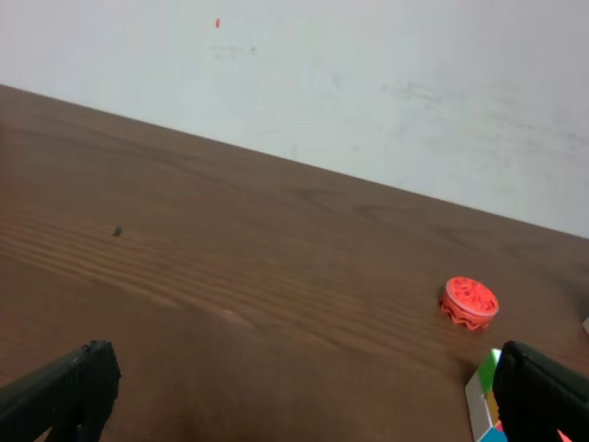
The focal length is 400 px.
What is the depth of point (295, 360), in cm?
30.5
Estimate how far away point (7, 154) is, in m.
0.458
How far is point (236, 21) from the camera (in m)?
0.522
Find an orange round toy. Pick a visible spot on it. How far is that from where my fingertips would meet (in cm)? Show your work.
Where the fingertips would meet: pixel (296, 363), depth ≈ 9.5 cm
Orange round toy: pixel (470, 302), depth ≈ 37.5 cm
Forward = object depth − fingertip depth = 37.5 − 9.5 = 28.0 cm
Right of the fingertips ≈ 16.2 cm
Down from the fingertips ≈ 4.2 cm
Total distance = √(forward² + right² + down²) = √(28.0² + 16.2² + 4.2²) = 32.6 cm
